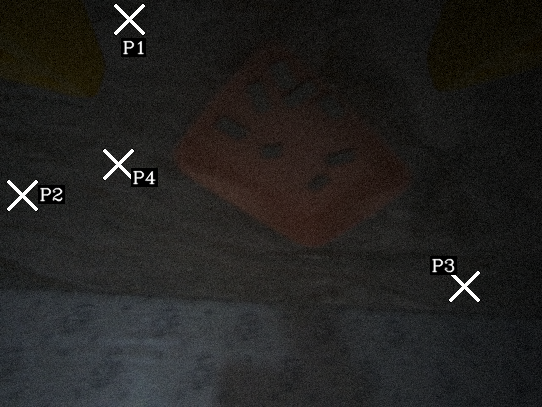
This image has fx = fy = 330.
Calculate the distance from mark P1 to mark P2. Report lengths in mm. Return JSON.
{"result_mm": 226}
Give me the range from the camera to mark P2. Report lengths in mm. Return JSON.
{"result_mm": 341}
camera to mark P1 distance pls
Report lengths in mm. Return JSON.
{"result_mm": 237}
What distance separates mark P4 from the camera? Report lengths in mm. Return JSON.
{"result_mm": 320}
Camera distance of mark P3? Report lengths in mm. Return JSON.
{"result_mm": 494}
